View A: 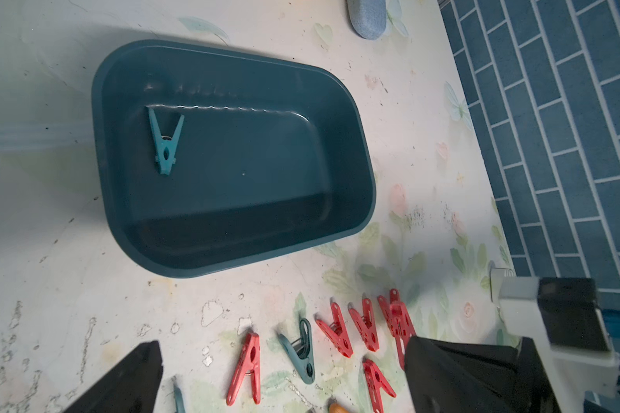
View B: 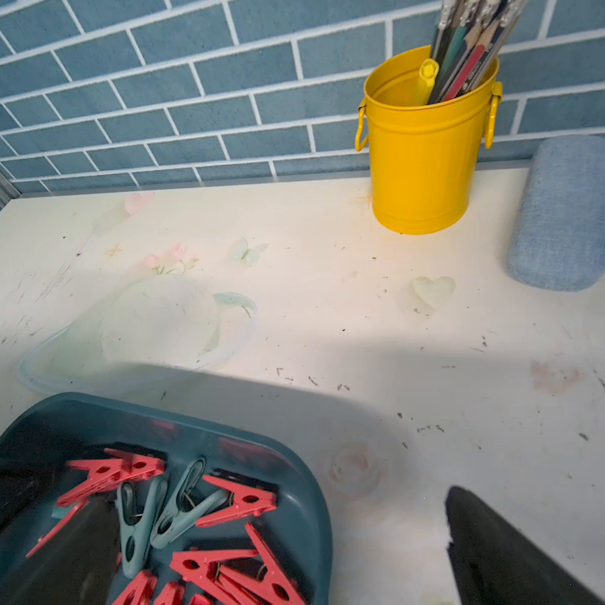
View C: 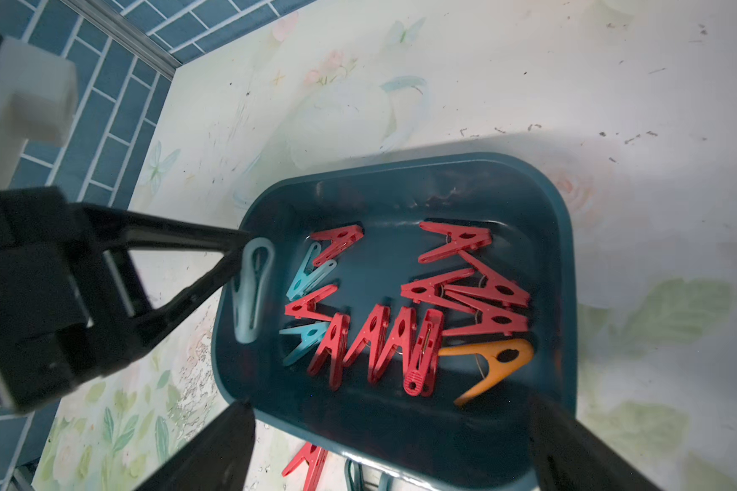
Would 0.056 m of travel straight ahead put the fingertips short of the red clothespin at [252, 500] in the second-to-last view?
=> Yep
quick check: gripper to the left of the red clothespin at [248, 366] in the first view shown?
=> Nope
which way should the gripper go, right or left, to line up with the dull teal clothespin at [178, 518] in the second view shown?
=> Left
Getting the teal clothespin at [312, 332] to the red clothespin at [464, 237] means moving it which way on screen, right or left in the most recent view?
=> Right
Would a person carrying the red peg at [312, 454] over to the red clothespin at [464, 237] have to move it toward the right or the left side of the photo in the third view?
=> Right
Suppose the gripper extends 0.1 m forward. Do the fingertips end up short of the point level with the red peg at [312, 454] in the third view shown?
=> Nope
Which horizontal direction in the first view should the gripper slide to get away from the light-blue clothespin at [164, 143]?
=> Right
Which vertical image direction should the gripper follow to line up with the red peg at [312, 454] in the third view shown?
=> Down
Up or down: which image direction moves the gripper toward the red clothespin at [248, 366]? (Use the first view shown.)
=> Down
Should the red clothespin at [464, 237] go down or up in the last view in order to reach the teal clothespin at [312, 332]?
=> Down
